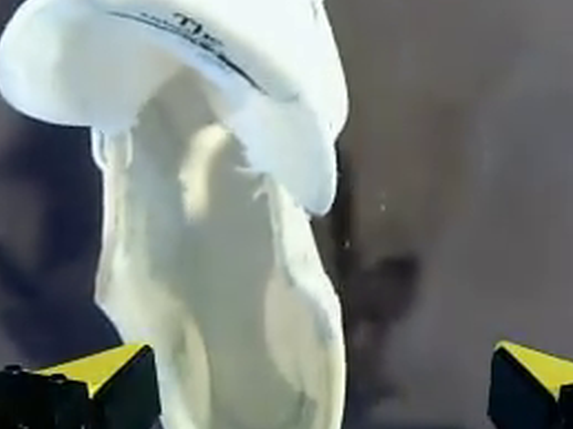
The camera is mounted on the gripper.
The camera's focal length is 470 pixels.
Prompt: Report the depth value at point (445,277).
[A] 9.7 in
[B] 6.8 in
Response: [A]

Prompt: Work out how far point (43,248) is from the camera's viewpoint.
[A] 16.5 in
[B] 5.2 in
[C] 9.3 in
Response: [C]

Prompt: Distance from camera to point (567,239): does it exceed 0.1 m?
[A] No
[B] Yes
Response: [B]

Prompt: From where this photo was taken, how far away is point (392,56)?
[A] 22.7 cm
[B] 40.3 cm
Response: [A]

